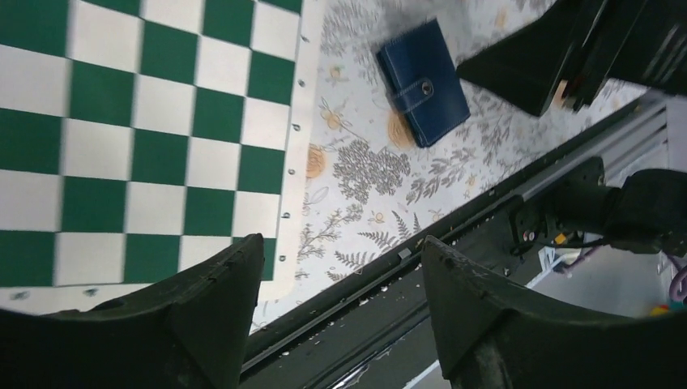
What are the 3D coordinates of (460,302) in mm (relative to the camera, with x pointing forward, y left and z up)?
(95, -32, -29)

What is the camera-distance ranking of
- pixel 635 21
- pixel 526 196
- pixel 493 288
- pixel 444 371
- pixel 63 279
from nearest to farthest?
pixel 493 288, pixel 444 371, pixel 635 21, pixel 63 279, pixel 526 196

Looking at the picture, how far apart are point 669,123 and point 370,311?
0.637 meters

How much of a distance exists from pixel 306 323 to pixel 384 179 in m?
0.155

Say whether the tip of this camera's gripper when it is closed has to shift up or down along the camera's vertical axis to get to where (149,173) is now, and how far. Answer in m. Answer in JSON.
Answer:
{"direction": "up", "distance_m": 0.037}

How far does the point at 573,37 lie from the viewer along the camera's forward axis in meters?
0.210

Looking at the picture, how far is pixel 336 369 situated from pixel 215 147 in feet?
0.778

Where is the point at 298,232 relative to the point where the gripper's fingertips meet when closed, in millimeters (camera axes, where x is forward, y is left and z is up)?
(155, 38, -11)

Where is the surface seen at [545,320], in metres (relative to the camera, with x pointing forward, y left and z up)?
(0.057, -0.033, -0.020)

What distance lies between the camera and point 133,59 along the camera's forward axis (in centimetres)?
23.3

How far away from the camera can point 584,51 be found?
221 mm

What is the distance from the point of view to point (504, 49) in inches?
9.85

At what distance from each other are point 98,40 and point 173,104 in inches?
2.25

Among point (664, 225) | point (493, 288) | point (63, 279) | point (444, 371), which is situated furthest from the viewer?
point (664, 225)

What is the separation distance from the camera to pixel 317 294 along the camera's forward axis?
1.060ft

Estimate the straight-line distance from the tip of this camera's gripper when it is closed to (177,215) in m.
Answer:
0.163

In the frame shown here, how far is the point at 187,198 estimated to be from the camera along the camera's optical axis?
0.850ft

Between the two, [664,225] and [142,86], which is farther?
[664,225]

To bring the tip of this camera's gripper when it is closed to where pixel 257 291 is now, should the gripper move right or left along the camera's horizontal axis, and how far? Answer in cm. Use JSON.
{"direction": "left", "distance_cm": 3.2}

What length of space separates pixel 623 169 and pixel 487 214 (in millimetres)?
303

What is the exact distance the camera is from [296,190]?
0.981 ft

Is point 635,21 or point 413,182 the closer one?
point 635,21

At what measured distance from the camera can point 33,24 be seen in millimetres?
209

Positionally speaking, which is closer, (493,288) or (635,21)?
(493,288)

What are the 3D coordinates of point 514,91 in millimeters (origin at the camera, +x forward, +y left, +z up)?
(256, -126, 79)

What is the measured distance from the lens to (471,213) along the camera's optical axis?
409mm
